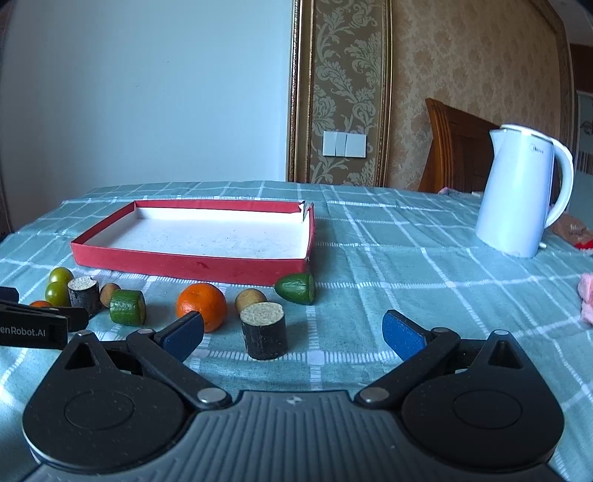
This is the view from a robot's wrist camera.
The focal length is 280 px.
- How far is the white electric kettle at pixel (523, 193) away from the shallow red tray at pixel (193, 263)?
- 21.0 inches.
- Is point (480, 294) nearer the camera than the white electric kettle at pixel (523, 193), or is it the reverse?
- Point (480, 294).
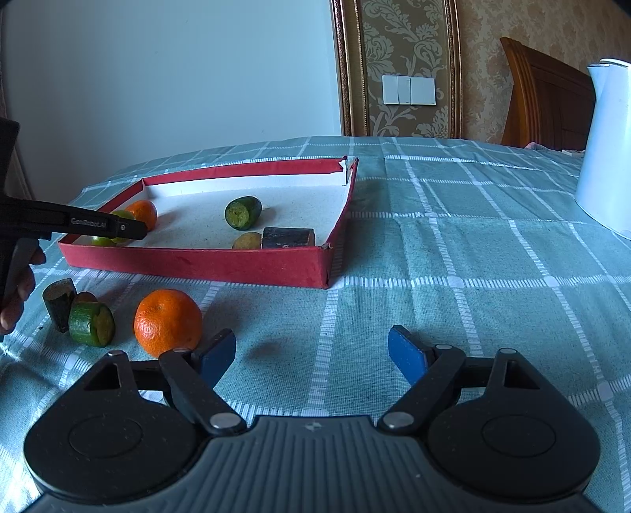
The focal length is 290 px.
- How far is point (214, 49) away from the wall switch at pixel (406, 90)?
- 23.1 inches.
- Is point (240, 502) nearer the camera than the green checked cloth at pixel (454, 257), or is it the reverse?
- Point (240, 502).
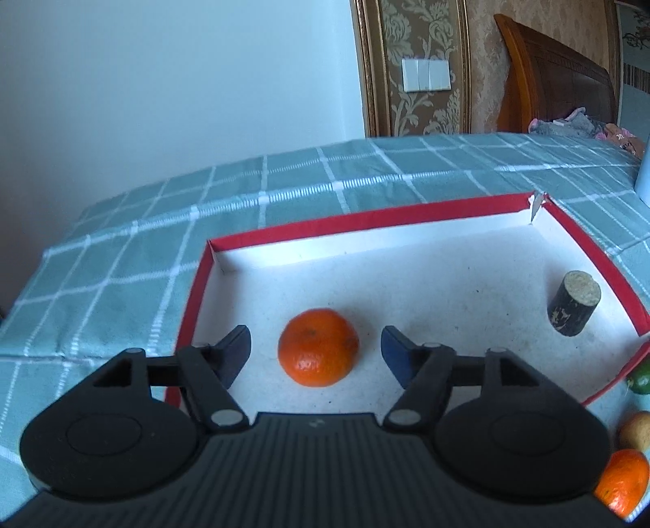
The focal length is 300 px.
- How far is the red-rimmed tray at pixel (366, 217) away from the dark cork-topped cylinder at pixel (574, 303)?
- 6.9 inches.
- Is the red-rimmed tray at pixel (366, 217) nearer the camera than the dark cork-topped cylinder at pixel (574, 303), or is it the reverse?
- The dark cork-topped cylinder.
